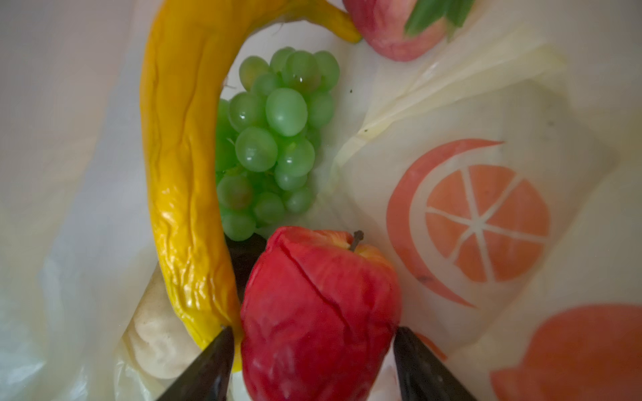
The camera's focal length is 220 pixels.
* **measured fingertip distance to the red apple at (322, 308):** 2.9 cm
